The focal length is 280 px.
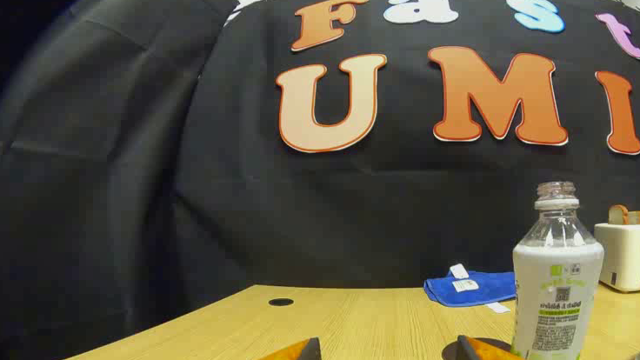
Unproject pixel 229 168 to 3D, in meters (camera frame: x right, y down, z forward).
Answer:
(-0.268, -0.046, 0.789)

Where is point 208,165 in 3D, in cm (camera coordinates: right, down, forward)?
(-34.1, -5.9, 80.0)

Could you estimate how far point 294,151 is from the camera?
0.749 m

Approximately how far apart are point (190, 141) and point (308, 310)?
670mm

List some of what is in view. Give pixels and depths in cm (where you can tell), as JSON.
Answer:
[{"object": "bottle", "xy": [555, 286], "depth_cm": 9.2}, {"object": "coaster", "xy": [451, 355]}]

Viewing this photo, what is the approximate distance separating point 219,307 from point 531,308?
588mm

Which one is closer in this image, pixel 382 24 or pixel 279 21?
pixel 382 24

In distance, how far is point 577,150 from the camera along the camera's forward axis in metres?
0.504

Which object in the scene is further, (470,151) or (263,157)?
(263,157)

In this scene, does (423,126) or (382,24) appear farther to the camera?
(382,24)

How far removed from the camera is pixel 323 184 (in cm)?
71.4

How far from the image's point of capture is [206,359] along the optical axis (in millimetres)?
280

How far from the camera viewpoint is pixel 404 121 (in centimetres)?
66.2

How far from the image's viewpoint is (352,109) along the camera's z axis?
2.329 ft

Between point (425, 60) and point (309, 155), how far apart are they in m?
0.434

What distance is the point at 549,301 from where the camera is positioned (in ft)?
0.303

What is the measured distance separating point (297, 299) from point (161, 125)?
697 mm

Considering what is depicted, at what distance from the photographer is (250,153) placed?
78.5cm
